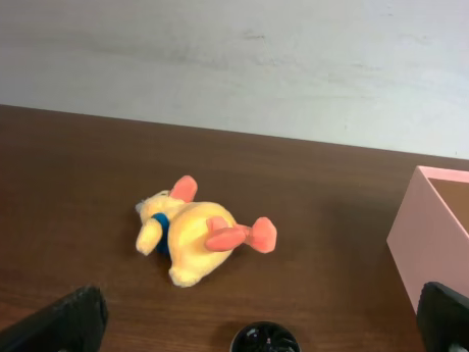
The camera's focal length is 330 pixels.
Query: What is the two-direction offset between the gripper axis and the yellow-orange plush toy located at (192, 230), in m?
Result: Move 0.061 m left and 0.094 m down.
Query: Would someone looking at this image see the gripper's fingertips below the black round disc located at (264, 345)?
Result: No.
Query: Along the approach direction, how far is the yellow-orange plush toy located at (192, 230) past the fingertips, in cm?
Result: That'd be 17.6 cm.
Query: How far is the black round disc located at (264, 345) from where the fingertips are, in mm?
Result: It measures 168 mm.
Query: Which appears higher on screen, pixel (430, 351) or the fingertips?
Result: The fingertips are higher in the picture.
